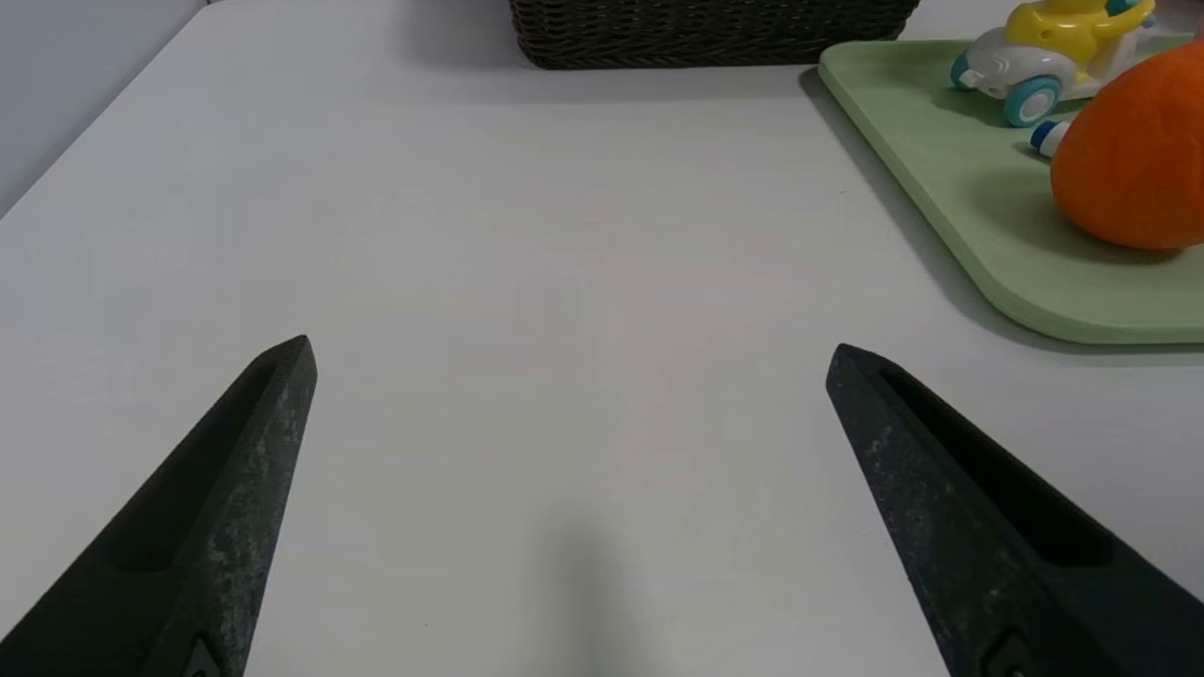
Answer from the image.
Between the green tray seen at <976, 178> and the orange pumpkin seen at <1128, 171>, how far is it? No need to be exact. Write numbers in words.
seven centimetres

